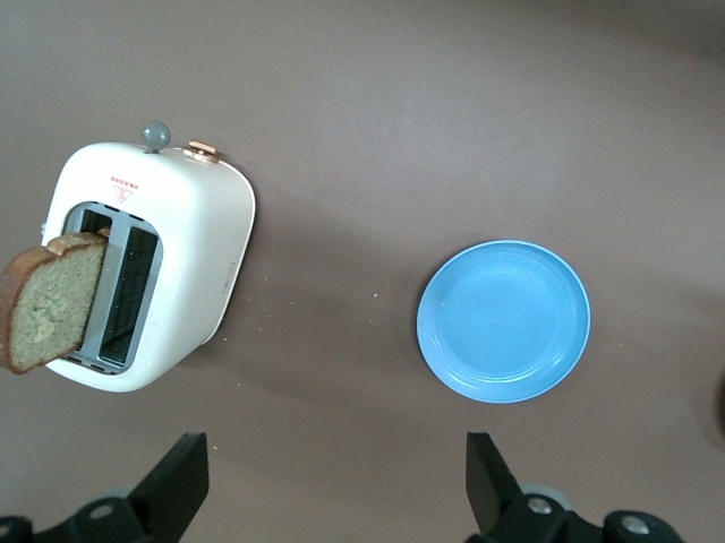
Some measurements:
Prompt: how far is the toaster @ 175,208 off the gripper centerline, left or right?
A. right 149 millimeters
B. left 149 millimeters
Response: B

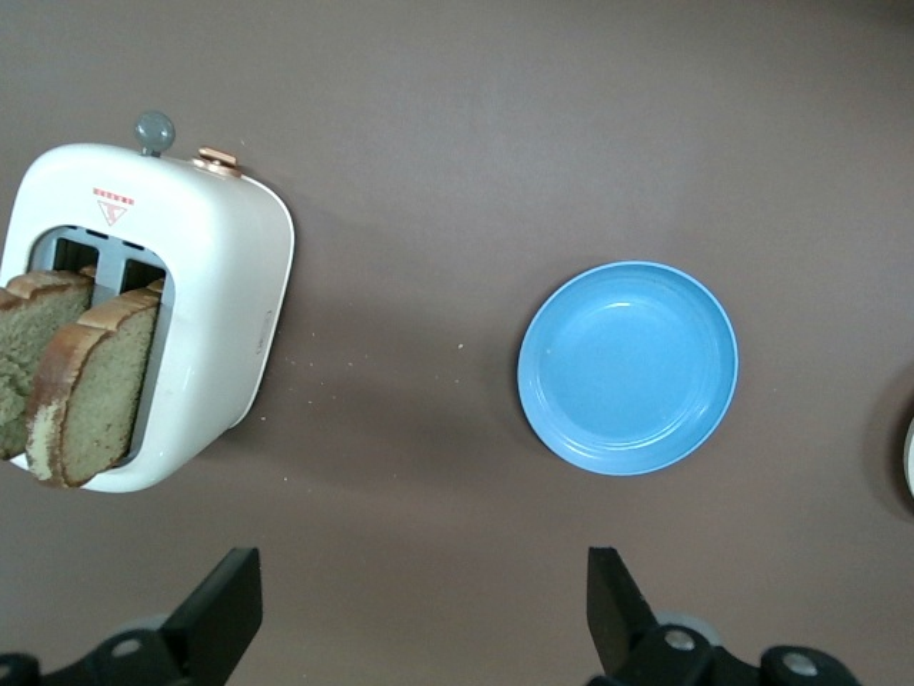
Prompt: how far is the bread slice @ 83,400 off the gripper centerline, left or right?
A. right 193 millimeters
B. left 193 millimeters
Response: B

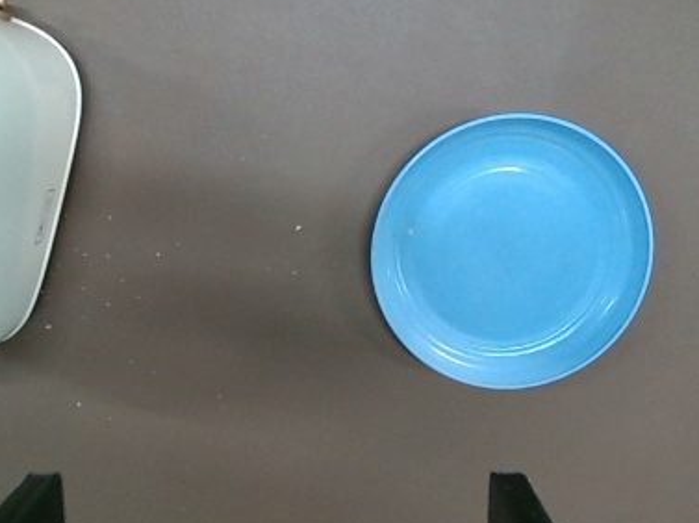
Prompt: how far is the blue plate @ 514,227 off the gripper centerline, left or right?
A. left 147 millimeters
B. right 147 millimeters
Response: B

